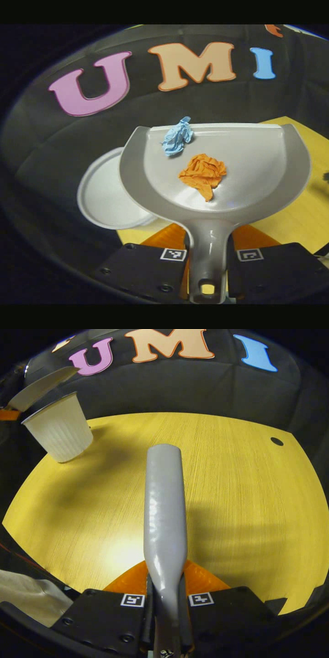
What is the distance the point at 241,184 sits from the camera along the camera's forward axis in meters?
0.141

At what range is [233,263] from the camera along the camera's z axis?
0.177 ft

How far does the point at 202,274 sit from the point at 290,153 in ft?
0.554

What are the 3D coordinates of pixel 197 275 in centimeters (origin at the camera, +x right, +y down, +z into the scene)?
(1.4, 8.7, 7.3)

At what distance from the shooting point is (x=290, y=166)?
0.118m

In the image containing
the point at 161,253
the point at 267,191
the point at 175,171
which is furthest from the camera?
the point at 175,171

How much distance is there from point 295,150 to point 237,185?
85 mm

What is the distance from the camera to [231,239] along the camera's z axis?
8.5cm

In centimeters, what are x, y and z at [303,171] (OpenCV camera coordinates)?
(13.1, 0.8, 9.3)

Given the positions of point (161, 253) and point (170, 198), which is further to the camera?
point (170, 198)

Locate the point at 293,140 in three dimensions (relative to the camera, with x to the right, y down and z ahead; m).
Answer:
(0.147, -0.035, 0.119)

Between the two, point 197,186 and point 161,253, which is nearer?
point 161,253

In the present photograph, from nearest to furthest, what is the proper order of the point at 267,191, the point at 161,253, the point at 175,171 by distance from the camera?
the point at 161,253 < the point at 267,191 < the point at 175,171

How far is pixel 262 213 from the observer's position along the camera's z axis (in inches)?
3.93

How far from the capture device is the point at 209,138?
0.177 meters

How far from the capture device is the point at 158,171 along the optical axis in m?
0.183

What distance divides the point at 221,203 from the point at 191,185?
4.0 centimetres

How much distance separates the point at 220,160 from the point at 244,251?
12.2 centimetres

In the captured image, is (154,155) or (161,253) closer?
(161,253)

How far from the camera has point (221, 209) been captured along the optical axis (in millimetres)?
137

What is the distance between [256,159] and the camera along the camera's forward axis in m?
0.144

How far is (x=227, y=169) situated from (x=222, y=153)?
24 mm
